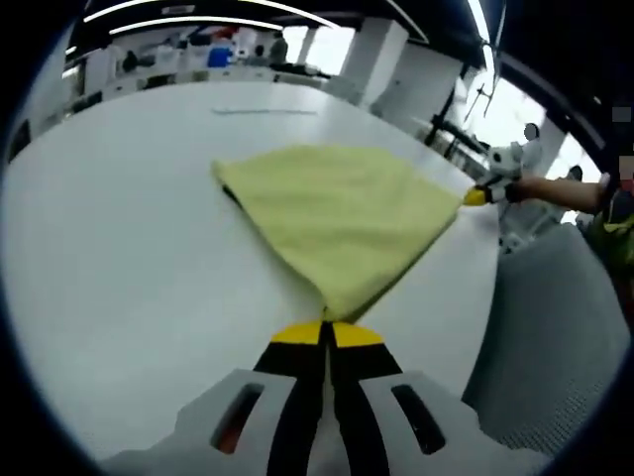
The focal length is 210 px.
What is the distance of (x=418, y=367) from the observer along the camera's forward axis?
0.392 ft

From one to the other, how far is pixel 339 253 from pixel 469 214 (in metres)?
0.349

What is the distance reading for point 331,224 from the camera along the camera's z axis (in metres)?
0.180

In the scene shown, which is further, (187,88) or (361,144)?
(187,88)

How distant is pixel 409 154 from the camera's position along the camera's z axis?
1.690ft

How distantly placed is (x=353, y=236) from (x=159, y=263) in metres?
0.158

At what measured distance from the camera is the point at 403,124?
4027 mm

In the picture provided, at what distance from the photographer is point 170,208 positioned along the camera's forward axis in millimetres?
152

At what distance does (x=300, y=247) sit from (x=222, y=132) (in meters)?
0.266

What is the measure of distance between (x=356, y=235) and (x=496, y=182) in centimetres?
37.2

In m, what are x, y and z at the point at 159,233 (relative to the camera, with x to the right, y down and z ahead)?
(-0.134, 0.001, 0.132)

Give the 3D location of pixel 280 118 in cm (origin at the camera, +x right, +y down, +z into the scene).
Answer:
(-9.8, -25.2, 41.0)

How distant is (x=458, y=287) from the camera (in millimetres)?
194

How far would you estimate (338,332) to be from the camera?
0.325 feet

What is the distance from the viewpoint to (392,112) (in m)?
4.072

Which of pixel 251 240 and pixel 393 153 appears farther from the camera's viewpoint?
pixel 393 153

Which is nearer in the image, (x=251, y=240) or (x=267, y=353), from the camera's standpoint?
(x=267, y=353)

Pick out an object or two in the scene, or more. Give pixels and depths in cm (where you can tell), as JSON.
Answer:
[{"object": "table", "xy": [119, 268]}, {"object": "cloth", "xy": [337, 213], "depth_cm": 19.7}]
